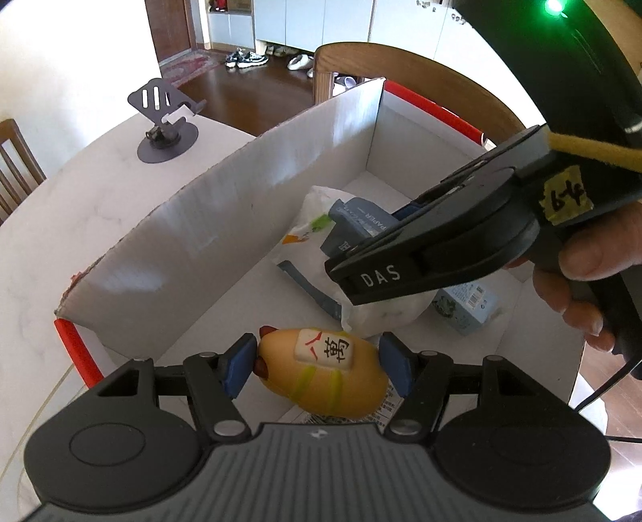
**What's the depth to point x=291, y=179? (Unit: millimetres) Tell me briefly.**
In this image, the depth of point x=291, y=179 is roughly 207 millimetres.

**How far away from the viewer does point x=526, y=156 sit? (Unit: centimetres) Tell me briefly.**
The range from the camera to point x=526, y=156 is 7.3 centimetres.

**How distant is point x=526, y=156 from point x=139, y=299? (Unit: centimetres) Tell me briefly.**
The distance of point x=139, y=299 from point x=526, y=156 is about 19.1 centimetres.

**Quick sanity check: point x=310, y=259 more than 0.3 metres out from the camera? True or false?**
False.

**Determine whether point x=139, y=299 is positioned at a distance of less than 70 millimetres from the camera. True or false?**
False.

